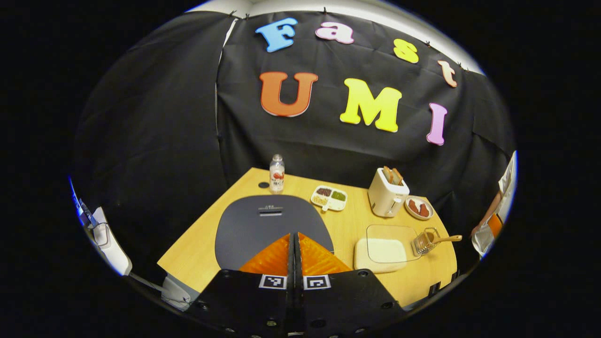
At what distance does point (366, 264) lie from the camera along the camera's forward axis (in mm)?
292

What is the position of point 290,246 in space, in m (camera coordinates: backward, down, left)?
(-0.117, 0.078, 0.008)

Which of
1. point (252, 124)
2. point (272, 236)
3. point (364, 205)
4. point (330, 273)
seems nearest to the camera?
point (330, 273)

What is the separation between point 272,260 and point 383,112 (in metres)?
0.862

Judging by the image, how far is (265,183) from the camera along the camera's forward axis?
727 mm

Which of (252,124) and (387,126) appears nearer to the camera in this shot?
(387,126)

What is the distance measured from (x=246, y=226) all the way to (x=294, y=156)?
64.2 centimetres

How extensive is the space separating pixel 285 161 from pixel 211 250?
2.160 ft

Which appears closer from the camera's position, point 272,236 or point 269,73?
point 272,236

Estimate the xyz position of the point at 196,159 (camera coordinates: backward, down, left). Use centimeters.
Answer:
(-73.7, -7.1, 61.4)

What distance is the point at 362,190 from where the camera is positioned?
2.409 ft

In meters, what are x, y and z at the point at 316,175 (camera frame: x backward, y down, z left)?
(-0.874, 0.036, -0.097)

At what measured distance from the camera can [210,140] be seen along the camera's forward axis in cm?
78.0

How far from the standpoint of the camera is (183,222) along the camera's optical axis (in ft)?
2.319

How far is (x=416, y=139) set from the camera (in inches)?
25.55

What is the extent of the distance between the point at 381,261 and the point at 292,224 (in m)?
0.319

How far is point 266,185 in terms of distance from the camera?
0.714 meters

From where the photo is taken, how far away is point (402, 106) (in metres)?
0.617

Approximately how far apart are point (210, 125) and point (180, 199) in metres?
0.552

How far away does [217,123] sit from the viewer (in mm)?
799

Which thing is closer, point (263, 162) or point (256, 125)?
point (256, 125)

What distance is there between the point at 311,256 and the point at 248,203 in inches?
9.38

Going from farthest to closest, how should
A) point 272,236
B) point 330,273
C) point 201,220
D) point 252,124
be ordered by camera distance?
point 252,124 > point 201,220 > point 272,236 > point 330,273
